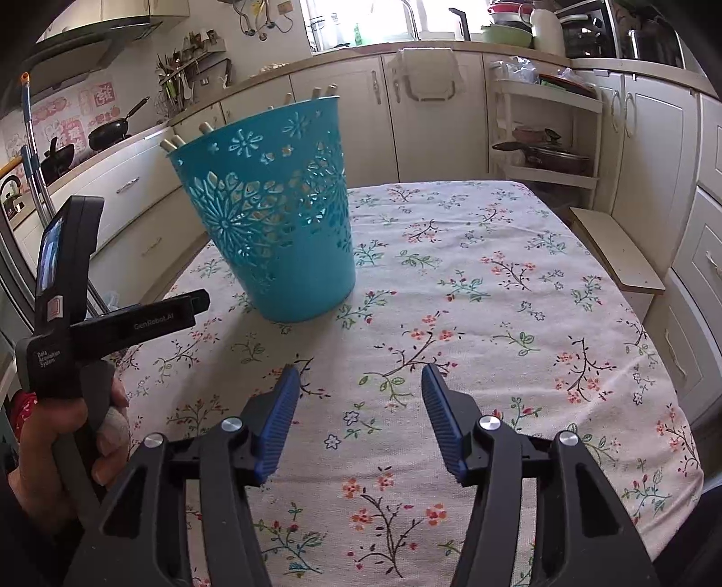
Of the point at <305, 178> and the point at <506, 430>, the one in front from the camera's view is the point at <506, 430>.
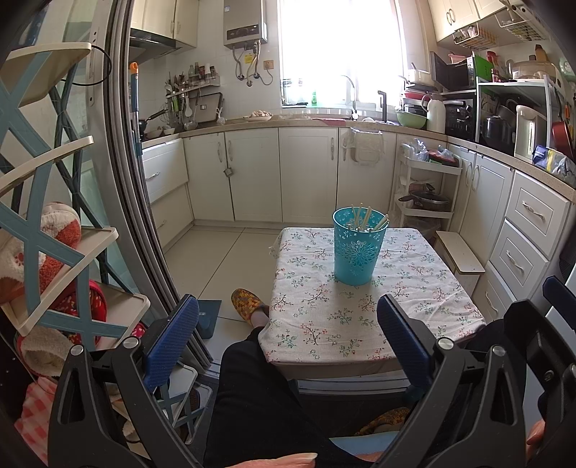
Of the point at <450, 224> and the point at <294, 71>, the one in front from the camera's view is the point at <450, 224>.
